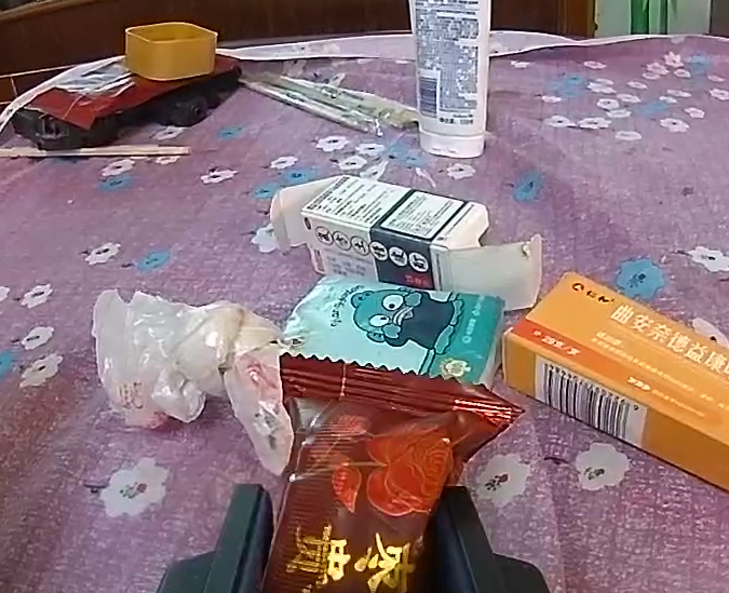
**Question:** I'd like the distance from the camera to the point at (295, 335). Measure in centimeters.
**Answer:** Around 23.5 centimeters.

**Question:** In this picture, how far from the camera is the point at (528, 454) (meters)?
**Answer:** Around 0.197 meters.

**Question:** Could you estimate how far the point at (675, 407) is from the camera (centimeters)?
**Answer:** Around 18.4 centimeters.

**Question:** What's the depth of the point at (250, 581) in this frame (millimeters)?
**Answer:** Around 89 millimeters.

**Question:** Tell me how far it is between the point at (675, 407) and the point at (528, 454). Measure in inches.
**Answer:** Around 1.9 inches.

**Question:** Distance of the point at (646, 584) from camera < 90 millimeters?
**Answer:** No.

